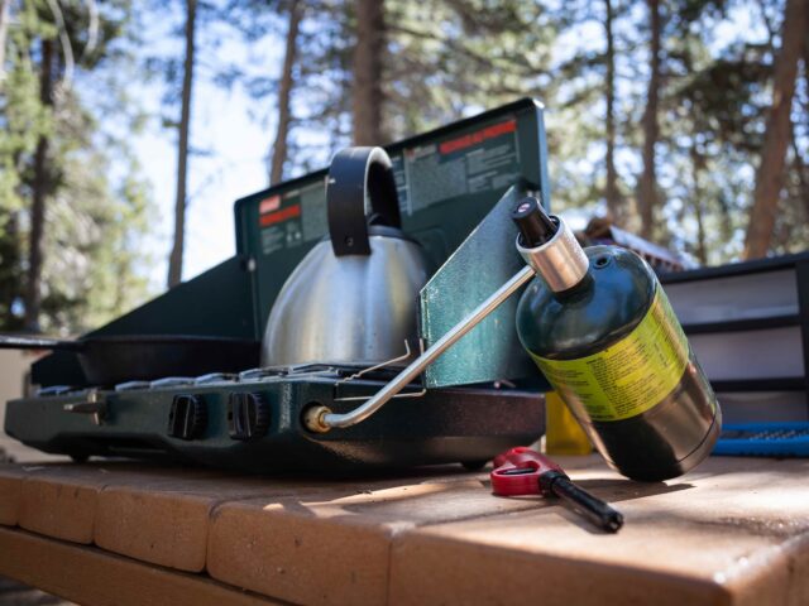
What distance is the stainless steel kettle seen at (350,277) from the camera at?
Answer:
114.6 centimeters
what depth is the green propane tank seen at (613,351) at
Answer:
90.7 centimeters
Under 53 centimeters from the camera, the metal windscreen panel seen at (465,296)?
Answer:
No
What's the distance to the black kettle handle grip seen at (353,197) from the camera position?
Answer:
112.7 centimeters
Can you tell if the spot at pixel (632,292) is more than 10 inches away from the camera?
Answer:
Yes
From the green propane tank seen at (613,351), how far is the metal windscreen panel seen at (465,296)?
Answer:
19.0 centimeters
